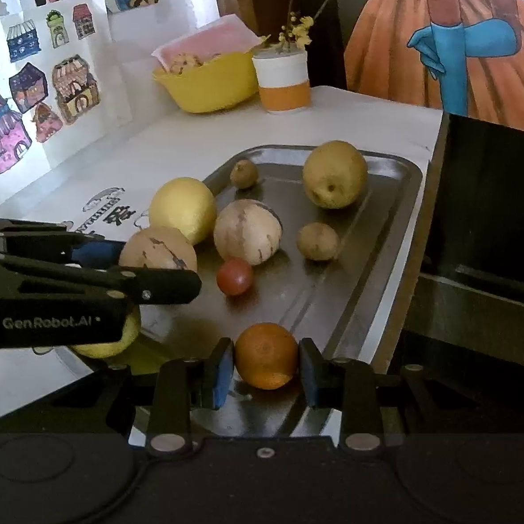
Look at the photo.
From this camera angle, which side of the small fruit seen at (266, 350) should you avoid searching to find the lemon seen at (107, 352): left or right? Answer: right
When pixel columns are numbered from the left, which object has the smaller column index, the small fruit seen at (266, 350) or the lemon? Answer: the lemon
